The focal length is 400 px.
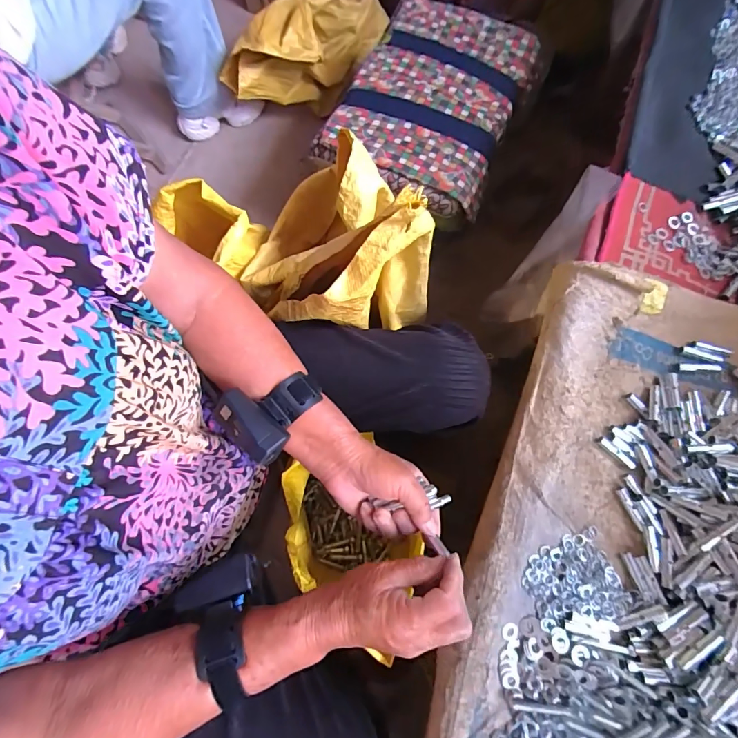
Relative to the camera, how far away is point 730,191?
48.6 cm

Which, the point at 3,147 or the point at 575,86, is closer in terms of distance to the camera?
the point at 3,147

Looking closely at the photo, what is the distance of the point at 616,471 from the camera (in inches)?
16.37

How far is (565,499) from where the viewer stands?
413 mm

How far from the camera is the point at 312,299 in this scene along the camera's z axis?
1.462ft

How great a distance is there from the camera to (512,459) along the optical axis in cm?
42.7

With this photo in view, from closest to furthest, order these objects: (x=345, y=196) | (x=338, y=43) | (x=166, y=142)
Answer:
(x=345, y=196) < (x=338, y=43) < (x=166, y=142)

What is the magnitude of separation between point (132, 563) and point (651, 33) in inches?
36.65

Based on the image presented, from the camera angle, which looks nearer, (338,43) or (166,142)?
(338,43)

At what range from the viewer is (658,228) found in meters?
0.476

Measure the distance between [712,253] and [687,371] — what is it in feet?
0.505

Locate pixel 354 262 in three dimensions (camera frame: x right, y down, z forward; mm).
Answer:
(-14, -109, 410)

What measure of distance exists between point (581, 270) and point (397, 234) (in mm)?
232

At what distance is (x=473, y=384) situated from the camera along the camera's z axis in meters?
0.425

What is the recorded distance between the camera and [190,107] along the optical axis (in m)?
1.067

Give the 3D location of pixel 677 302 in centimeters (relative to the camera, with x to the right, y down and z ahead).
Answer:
(35.5, -7.7, 45.6)

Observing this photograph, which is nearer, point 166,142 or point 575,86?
point 575,86

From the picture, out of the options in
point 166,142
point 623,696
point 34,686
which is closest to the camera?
point 34,686

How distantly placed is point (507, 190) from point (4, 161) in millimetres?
1029

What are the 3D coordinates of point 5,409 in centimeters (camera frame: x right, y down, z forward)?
(-18.9, 2.1, 21.4)

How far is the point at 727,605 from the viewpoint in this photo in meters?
0.353

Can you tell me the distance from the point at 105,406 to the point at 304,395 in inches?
6.14

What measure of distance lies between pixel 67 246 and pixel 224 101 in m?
1.083
